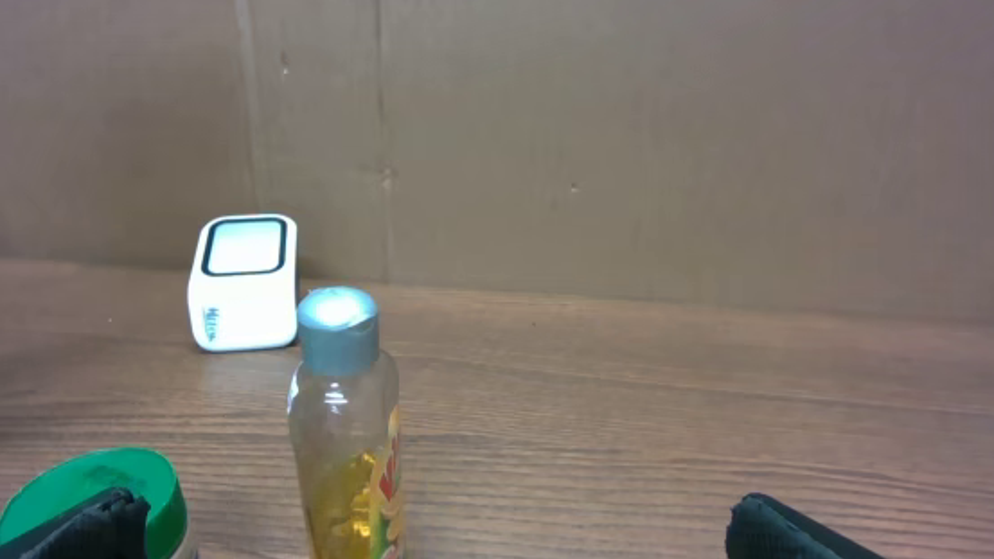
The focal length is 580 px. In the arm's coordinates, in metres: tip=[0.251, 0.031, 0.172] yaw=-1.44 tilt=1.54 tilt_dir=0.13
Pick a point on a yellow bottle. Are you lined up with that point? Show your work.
Yellow bottle: at (342, 392)
Spot straight below the gripper: below the picture
Offset right in the picture: about -0.043 m
Offset up in the picture: about 0.118 m
Picture right, in the arm's axes = (cos(yaw), sin(yaw)) = (cos(-1.44), sin(-1.44)) = (0.130, -0.991)
Picture up, in the arm's axes = (-sin(yaw), cos(yaw)) = (0.991, 0.130)
Move = offset right * picture right + offset up * picture up = -0.043 * (0.130, -0.991) + 0.118 * (0.991, 0.130) = (0.111, 0.058) m
Goal = tip + move = (0.251, 0.031) + (0.111, 0.058) = (0.362, 0.089) m
Length of the move = sqrt(0.111^2 + 0.058^2) = 0.125 m
Lined up (within 0.02 m)? 0.125 >= 0.02, so no
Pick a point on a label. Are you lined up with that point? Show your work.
Label: at (387, 507)
Spot straight below the gripper: below the picture
Offset right in the picture: about -0.027 m
Offset up in the picture: about 0.115 m
Picture right, in the arm's axes = (cos(yaw), sin(yaw)) = (cos(-1.44), sin(-1.44)) = (0.130, -0.991)
Picture up, in the arm's axes = (-sin(yaw), cos(yaw)) = (0.991, 0.130)
Move = offset right * picture right + offset up * picture up = -0.027 * (0.130, -0.991) + 0.115 * (0.991, 0.130) = (0.110, 0.042) m
Goal = tip + move = (0.251, 0.031) + (0.110, 0.042) = (0.361, 0.073) m
Length of the move = sqrt(0.110^2 + 0.042^2) = 0.118 m
Lined up (within 0.02 m)? 0.118 >= 0.02, so no
